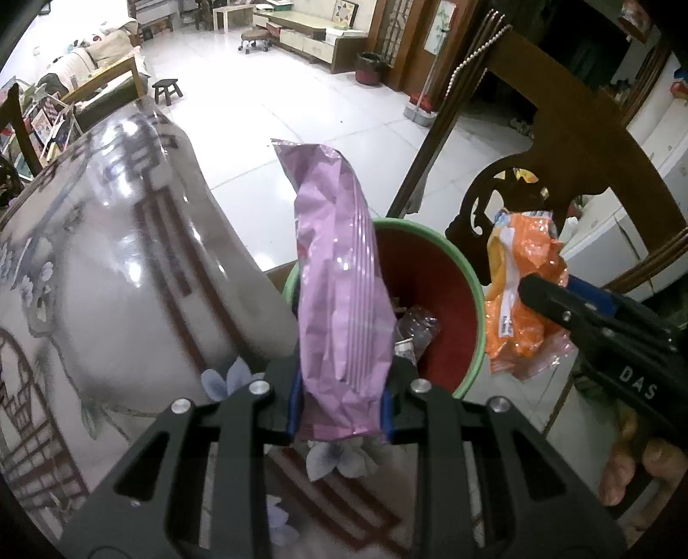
Input: What's nearer the camera in this picture, the spot at (153,234) or the spot at (207,62)?
Output: the spot at (153,234)
Input: Is the spot at (474,366) less than 10 cm away from where the picture was taken?
Output: no
Input: Give me the range from the camera to the spot at (370,388).
Output: 7.9 cm
Input: please estimate depth for the spot at (347,130)
Output: 147.2 cm
Input: Let me know the depth of the spot at (321,108).
Output: 155.9 cm
Input: What's the as-the-crow-flies distance from the spot at (321,108) to the spot at (207,62)?
Output: 170.4 cm
Input: The spot at (487,271) is less than 71 cm from camera, true?
Output: yes
Input: Measure how far the spot at (474,366) and the spot at (347,130) are from each other.
Output: 155.3 cm
